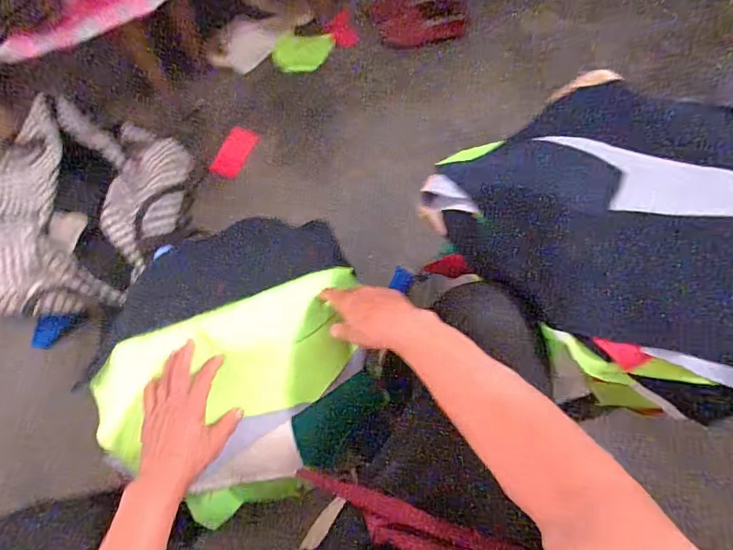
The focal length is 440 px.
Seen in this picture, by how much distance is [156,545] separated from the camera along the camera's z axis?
393mm

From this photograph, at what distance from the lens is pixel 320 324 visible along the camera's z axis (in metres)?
0.57

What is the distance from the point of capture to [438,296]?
1.967ft

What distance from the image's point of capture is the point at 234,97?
1.10 meters

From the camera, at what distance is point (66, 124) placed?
908 mm

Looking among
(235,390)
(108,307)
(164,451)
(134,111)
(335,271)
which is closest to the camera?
(164,451)

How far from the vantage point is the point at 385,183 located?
47.47 inches

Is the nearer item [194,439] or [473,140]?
[194,439]

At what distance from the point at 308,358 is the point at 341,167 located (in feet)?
2.46

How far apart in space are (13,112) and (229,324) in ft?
2.51

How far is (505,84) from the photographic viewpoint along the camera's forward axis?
119.1cm

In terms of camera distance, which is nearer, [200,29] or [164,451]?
[164,451]

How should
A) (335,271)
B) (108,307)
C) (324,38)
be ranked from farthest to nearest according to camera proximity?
1. (324,38)
2. (108,307)
3. (335,271)

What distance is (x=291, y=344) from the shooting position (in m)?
0.56

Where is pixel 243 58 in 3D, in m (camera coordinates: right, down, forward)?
(-0.305, -0.534, 1.071)

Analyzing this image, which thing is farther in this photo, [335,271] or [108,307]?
[108,307]

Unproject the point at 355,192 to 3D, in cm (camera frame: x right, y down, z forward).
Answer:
(-3.4, -22.3, 120.3)

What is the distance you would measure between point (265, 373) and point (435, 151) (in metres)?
0.85

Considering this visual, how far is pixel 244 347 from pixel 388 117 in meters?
0.86

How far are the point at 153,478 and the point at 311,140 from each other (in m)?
0.94

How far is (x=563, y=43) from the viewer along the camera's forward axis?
1095 mm

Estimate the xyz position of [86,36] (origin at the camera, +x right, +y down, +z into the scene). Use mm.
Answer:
(-555, -471, 834)

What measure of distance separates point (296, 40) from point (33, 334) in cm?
91.1
